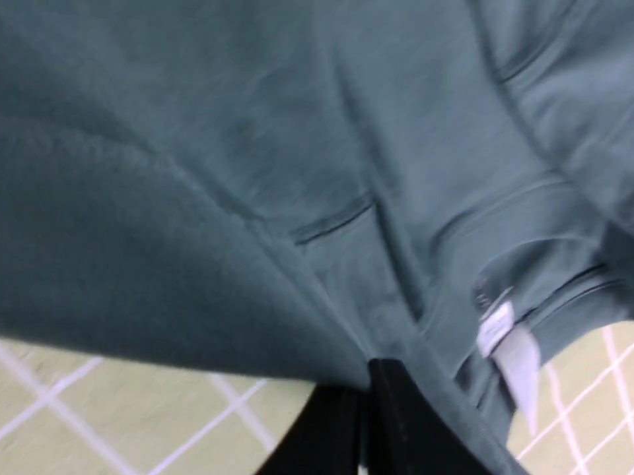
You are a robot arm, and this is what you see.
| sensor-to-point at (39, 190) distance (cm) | 17.8 |
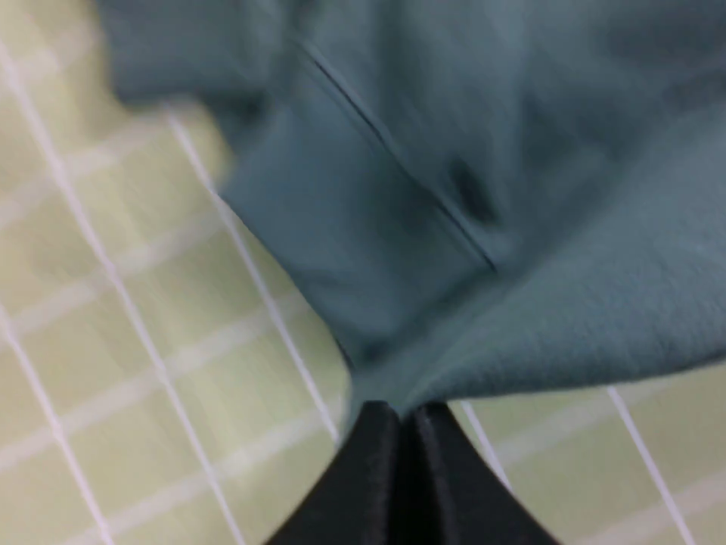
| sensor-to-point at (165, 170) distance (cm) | 26.3 |
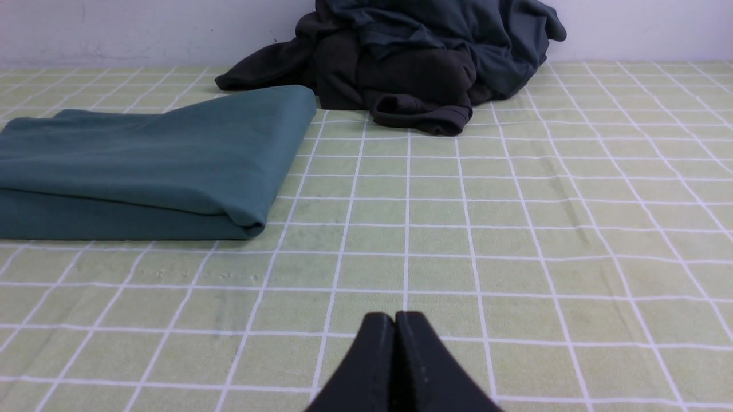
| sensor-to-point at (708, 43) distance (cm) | 71.6 |
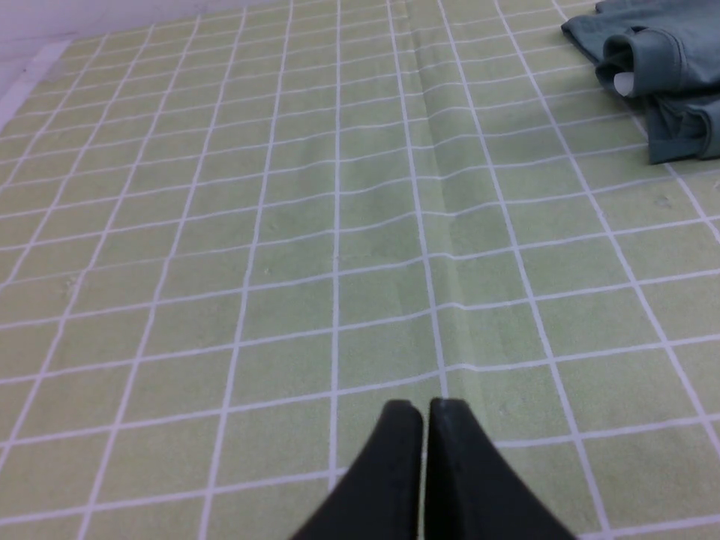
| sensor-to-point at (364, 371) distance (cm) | 29.8 |
